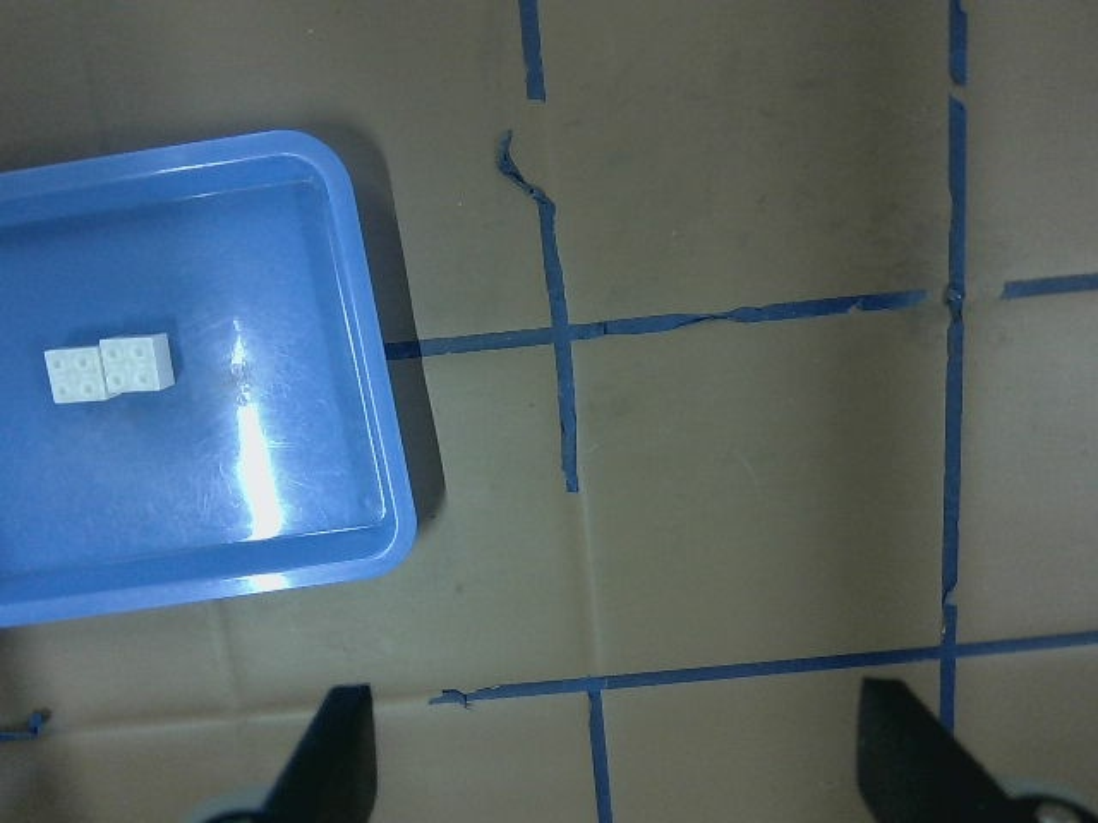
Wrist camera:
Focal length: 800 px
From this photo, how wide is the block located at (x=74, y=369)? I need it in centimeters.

3.2cm.

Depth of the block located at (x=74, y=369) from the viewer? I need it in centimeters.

47.2cm.

